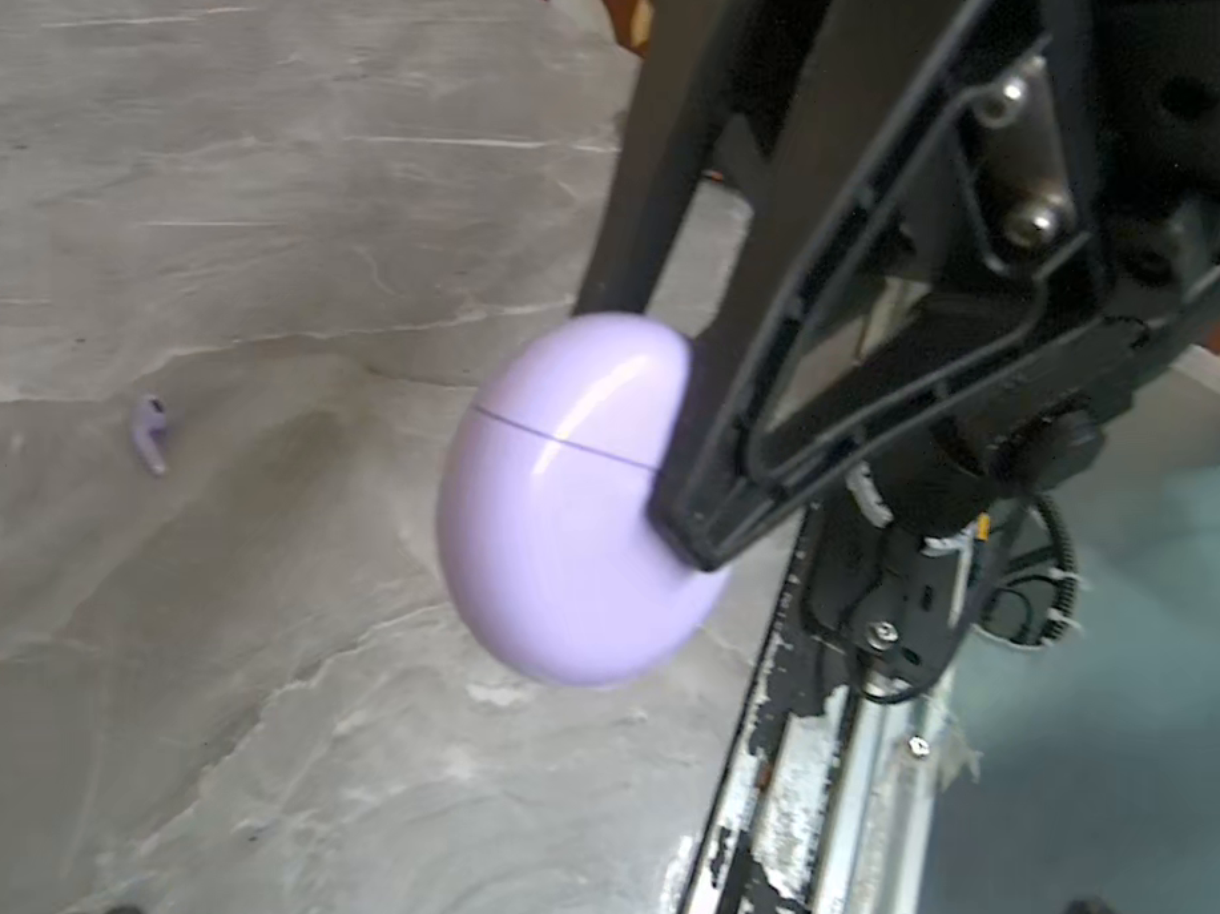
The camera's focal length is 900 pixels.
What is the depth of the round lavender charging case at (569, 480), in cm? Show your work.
Real size ~ 4.4 cm
Edge pixels: (545, 335), (603, 683)
Size in pixels = sqrt((603 - 545)**2 + (683 - 335)**2) = 353 px
Depth = focal length * real size / size in pixels = 900 * 4.4 / 353 = 11.2 cm
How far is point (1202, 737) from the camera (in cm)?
46.5
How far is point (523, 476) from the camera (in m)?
0.11
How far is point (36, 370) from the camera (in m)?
0.38
